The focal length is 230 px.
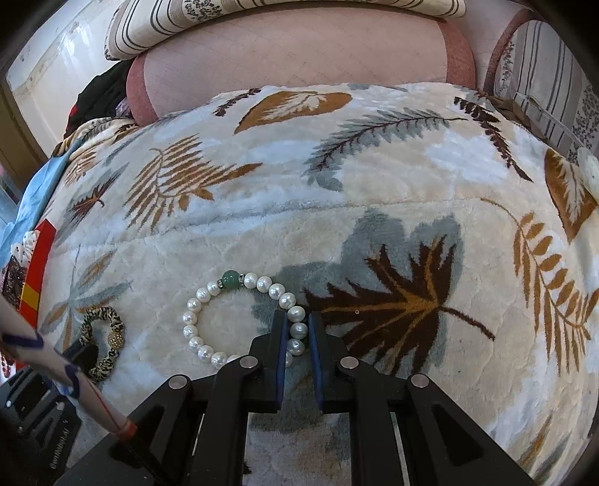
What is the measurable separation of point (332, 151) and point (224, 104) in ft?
0.793

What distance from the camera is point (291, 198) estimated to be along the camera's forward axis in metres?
0.163

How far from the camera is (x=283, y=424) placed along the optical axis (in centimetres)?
9.2

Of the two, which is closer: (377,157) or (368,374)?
(368,374)

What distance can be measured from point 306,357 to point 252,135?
8.47 inches

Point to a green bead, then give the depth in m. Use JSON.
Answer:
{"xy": [231, 280], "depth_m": 0.135}

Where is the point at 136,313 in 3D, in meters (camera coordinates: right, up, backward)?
(-0.114, -0.039, -0.133)

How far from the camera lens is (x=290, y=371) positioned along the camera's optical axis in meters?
0.107

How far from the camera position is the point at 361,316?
11.8cm

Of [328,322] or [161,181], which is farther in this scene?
[161,181]

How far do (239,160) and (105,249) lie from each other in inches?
6.25

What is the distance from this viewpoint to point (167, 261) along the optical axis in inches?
5.94

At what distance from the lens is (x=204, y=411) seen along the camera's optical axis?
62mm

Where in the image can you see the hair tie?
(112,337)

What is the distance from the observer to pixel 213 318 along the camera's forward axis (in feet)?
0.414

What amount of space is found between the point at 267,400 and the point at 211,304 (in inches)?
3.20

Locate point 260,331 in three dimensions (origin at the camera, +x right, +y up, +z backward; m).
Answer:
(-0.019, -0.039, -0.120)

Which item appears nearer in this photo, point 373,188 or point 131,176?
point 373,188

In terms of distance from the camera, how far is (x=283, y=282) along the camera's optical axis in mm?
133
